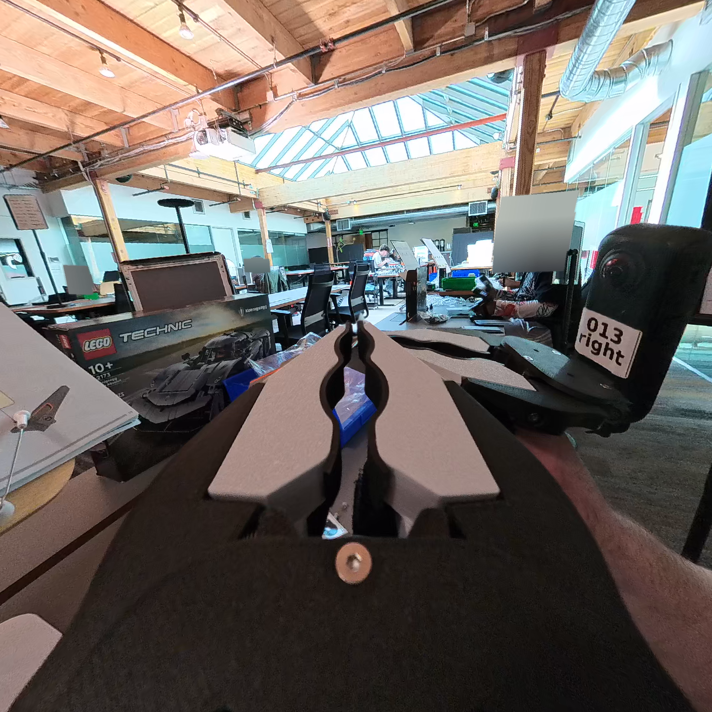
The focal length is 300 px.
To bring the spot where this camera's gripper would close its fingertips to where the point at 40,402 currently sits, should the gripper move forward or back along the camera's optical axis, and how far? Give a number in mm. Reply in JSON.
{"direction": "forward", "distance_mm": 137}

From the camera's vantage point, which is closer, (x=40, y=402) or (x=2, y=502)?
(x=2, y=502)

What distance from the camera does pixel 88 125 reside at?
463.5cm

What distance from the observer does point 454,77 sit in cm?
328.5

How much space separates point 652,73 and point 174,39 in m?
5.104

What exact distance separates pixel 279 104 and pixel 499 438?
5358 mm

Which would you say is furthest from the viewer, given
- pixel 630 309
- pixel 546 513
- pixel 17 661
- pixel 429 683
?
pixel 17 661

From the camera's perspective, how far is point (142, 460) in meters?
0.515

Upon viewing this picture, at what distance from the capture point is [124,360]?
47.7 cm

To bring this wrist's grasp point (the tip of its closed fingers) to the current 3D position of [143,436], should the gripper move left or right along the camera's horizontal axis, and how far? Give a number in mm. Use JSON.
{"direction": "left", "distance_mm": 366}

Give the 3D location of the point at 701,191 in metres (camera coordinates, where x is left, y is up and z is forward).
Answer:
(-2.968, 1.412, 2.570)

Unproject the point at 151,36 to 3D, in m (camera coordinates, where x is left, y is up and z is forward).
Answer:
(2.133, 3.341, 3.121)

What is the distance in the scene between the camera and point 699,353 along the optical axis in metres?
2.826

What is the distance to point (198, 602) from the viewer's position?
0.045 metres

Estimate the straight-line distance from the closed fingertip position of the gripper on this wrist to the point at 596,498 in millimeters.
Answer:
168

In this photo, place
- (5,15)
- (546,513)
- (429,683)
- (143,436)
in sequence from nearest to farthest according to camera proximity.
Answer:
(429,683), (546,513), (143,436), (5,15)

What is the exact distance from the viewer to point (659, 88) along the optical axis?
3.147 metres

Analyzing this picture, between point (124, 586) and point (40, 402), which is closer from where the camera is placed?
point (124, 586)

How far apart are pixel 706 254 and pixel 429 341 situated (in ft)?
0.412

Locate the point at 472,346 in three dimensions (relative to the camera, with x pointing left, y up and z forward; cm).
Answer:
(-7.2, 0.6, 18.4)

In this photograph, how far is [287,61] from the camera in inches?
116.48

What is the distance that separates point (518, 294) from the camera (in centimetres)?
188.6

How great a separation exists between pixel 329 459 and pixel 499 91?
6.215m

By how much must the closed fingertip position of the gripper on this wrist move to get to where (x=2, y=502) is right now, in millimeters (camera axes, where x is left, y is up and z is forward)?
(254, -121, 63)

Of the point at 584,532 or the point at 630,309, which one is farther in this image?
the point at 630,309

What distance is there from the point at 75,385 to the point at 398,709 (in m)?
0.422

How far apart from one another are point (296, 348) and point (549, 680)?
2.247 ft
